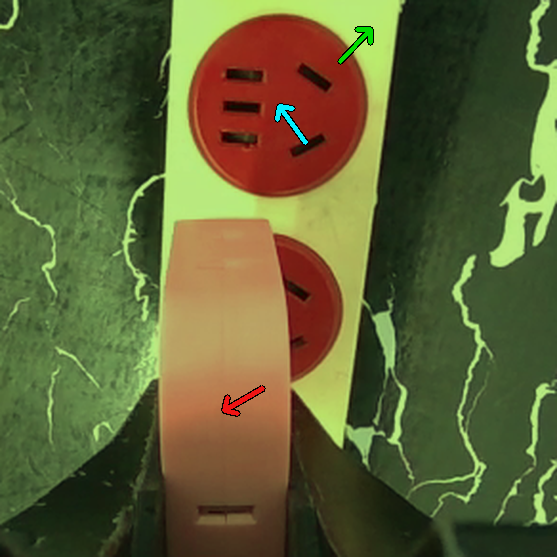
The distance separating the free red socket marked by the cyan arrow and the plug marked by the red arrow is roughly 3.1 inches.
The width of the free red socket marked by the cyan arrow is 1.4 inches.
